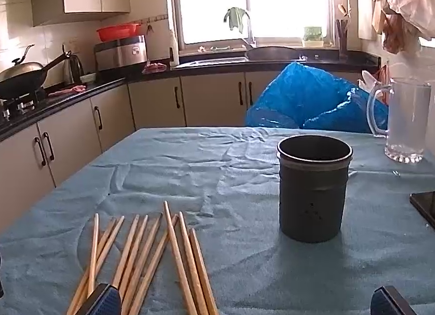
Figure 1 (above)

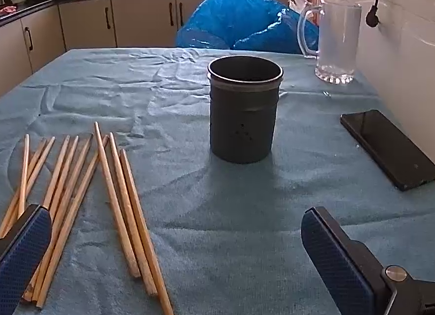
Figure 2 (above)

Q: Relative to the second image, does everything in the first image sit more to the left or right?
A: right
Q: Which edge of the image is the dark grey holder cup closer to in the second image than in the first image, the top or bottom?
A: top
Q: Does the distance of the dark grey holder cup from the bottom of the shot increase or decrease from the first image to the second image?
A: increase
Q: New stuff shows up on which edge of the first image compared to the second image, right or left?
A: left
